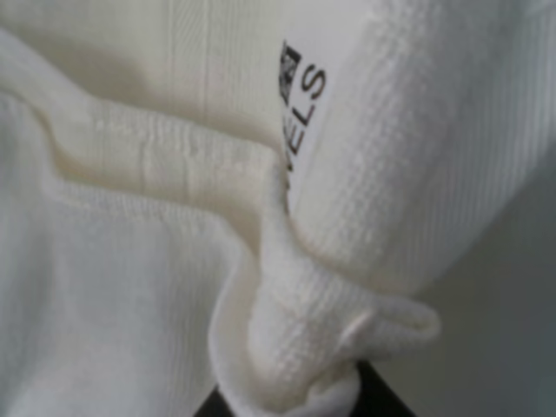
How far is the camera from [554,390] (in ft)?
0.487

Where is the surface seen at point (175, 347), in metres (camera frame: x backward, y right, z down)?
(-0.163, -0.031, 0.042)

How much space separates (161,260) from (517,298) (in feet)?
0.336

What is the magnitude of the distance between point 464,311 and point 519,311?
1.4cm

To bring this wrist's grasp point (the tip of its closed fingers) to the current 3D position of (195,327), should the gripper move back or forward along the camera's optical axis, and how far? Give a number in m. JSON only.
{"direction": "forward", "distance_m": 0.041}

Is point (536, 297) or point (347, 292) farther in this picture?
point (536, 297)

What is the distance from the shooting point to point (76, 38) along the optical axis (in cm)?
16.1

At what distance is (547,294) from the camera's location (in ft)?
0.468

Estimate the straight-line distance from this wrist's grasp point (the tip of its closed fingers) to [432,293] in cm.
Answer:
5.1

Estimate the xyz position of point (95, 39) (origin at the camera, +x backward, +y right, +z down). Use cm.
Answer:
(-16.0, -5.5, -5.2)

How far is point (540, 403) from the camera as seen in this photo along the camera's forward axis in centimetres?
15.0

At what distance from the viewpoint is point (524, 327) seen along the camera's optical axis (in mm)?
146

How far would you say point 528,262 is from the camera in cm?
14.2

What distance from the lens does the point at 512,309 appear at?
146 millimetres

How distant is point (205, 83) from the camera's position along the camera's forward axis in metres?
0.152

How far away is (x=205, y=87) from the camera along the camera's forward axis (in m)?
0.152

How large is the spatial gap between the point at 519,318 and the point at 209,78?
110 mm

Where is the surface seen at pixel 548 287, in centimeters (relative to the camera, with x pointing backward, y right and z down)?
(-14.2, 7.3, 2.0)

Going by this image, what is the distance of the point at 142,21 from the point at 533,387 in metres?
0.154

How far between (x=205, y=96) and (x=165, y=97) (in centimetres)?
1.3

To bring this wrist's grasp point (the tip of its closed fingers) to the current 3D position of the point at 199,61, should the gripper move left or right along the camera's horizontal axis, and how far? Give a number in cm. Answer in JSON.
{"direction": "left", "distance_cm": 2.7}

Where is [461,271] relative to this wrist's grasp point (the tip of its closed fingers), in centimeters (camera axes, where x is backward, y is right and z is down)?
(-2.8, 4.7, -1.4)

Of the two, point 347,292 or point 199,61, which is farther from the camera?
point 199,61
